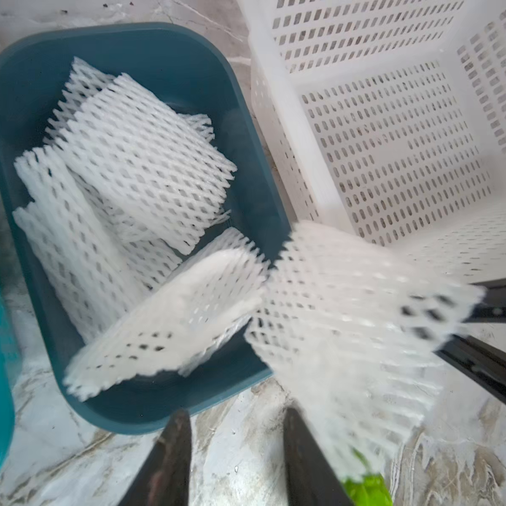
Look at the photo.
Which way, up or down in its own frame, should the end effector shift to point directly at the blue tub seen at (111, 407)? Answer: down
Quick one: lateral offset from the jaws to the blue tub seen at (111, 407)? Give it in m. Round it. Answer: left by 0.08
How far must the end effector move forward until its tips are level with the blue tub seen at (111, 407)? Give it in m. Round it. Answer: 0.05
